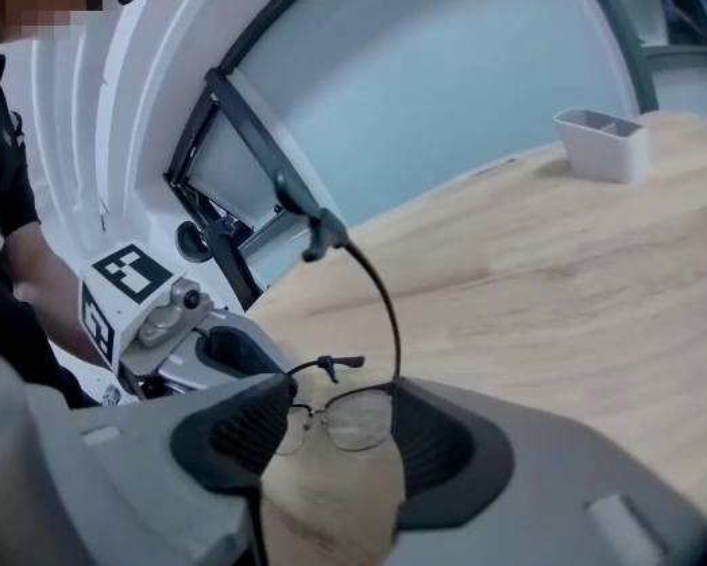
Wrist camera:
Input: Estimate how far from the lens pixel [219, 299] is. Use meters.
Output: I'd estimate 1.415 meters.
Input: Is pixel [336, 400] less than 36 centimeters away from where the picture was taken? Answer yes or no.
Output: Yes
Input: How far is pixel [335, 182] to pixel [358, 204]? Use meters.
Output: About 0.168 meters, straight-line.
